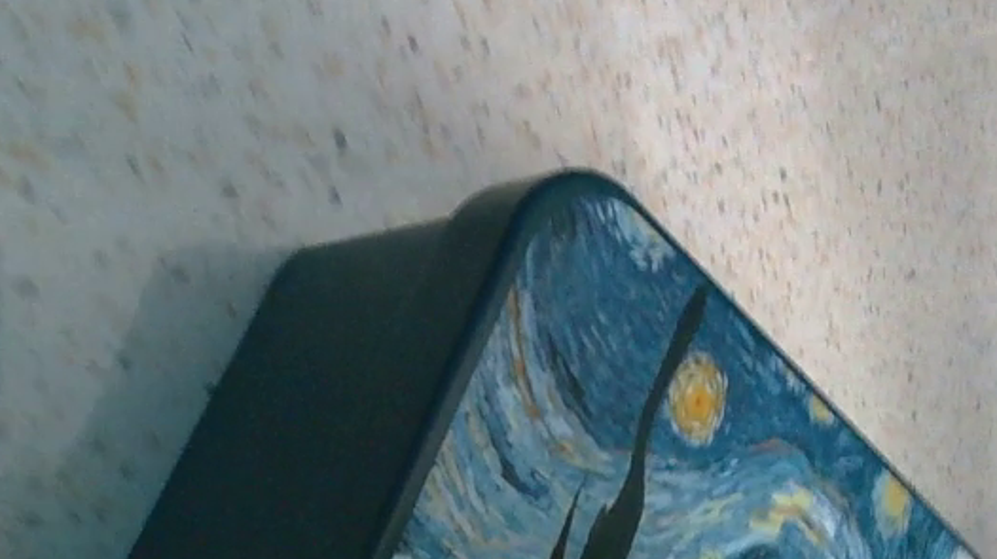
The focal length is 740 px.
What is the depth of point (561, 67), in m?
0.187
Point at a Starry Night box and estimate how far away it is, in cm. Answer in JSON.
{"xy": [497, 503], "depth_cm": 8.5}
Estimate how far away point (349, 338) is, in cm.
10.5
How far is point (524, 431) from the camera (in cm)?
8.7
